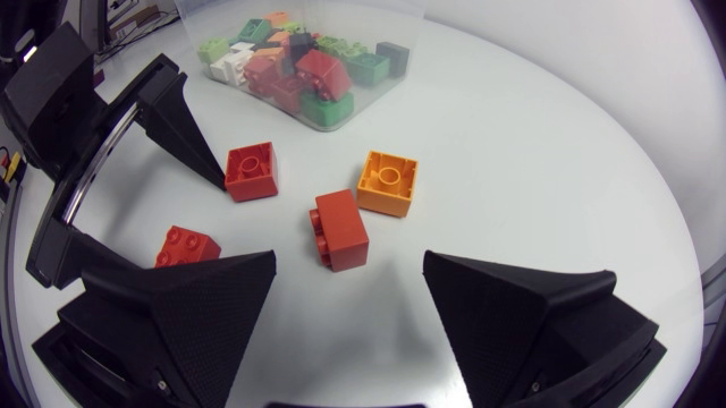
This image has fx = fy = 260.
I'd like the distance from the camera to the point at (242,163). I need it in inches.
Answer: The z-distance from the camera to the point at (242,163) is 6.3 inches.
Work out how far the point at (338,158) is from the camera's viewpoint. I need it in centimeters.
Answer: The point at (338,158) appears at a camera distance of 19.0 centimeters.
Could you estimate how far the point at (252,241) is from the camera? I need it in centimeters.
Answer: From the viewpoint of this photo, the point at (252,241) is 14.9 centimeters away.
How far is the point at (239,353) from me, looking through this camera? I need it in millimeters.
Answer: The point at (239,353) has a depth from the camera of 67 millimeters.
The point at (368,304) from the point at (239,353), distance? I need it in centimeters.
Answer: The real-world distance between the point at (368,304) and the point at (239,353) is approximately 7.6 centimeters.
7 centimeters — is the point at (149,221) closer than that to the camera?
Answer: No
